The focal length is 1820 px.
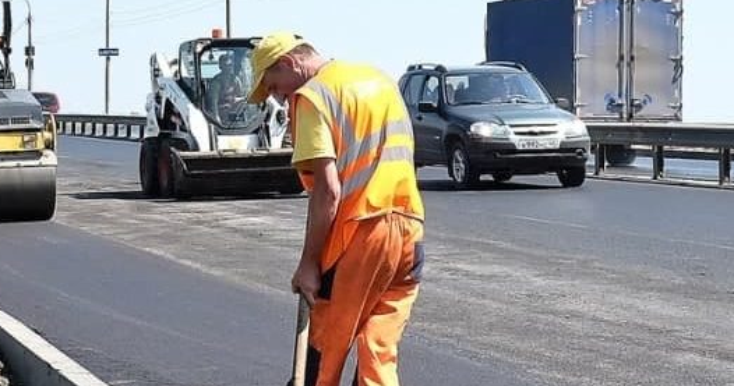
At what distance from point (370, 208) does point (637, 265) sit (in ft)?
29.4

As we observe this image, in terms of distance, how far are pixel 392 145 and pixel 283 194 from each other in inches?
715

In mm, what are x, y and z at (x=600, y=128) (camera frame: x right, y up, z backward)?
(3865, 1061, -29921)

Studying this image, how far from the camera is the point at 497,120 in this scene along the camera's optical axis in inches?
994

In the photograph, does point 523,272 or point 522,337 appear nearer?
point 522,337

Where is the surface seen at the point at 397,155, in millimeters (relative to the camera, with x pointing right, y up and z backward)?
(105, 132, -6350)

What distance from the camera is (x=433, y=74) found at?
89.3ft

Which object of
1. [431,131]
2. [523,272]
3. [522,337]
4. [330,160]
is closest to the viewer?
[330,160]

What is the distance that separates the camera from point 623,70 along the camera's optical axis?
3242 centimetres

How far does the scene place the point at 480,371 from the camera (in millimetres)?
9744

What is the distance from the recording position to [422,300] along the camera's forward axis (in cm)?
1299

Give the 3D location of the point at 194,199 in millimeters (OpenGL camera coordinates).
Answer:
(-2258, -90, -23938)

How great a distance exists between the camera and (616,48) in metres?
32.4

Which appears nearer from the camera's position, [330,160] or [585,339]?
[330,160]

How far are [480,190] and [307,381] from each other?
19.1m

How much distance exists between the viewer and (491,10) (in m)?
35.3

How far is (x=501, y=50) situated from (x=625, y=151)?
3.80 m

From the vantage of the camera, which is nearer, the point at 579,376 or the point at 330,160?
the point at 330,160

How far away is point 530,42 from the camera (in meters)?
33.6

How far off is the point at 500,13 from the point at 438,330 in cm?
2392

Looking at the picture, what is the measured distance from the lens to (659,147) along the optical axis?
28.2 meters

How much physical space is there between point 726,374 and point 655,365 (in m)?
0.46

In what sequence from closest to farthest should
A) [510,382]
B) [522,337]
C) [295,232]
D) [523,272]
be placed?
1. [510,382]
2. [522,337]
3. [523,272]
4. [295,232]
